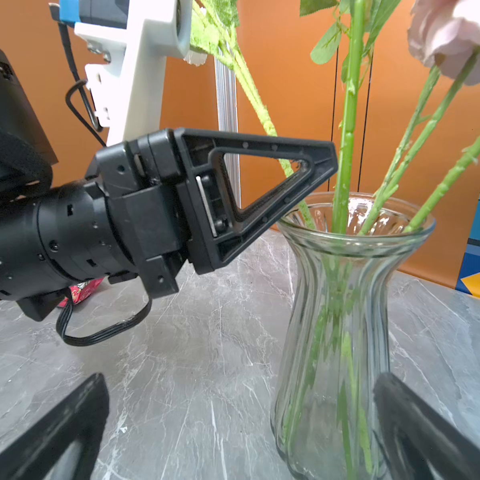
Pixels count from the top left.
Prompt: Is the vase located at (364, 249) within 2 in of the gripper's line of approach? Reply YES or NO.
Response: NO

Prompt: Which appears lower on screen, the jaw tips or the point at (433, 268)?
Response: the jaw tips

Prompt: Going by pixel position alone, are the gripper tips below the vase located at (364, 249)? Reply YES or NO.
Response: YES

